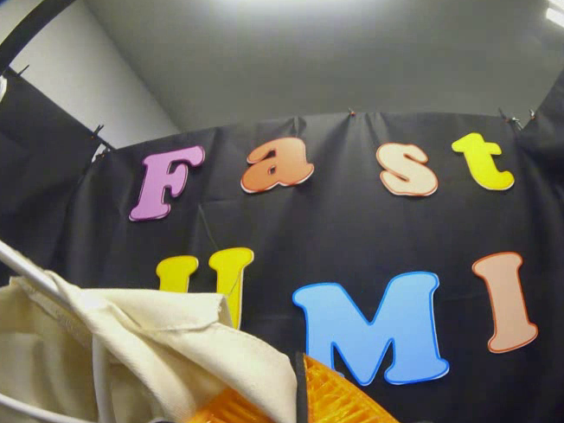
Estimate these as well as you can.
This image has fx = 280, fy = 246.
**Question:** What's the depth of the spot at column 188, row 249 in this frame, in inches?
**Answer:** Approximately 28.8 inches.

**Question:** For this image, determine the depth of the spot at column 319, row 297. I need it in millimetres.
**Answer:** Approximately 588 millimetres.

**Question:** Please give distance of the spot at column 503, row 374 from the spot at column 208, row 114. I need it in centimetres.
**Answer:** Approximately 290.4 centimetres.

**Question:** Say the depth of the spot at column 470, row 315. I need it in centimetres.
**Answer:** Approximately 48.4 centimetres.

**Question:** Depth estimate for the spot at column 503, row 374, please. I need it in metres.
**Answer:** Approximately 0.377 metres.

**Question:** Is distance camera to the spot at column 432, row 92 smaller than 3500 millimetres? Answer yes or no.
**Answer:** Yes.

